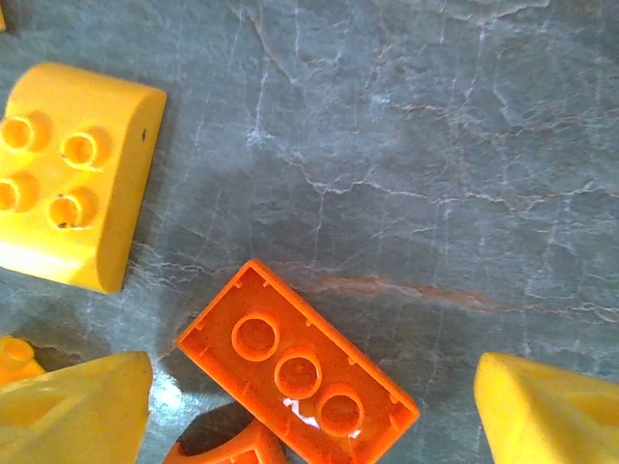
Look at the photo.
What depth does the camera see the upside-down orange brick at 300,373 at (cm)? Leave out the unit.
10.7
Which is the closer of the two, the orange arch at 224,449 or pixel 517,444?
pixel 517,444
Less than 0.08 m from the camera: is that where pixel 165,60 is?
no
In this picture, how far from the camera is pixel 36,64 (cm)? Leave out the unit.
11.5
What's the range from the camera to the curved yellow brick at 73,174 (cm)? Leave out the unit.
9.6
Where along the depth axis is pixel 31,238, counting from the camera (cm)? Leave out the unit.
9.6
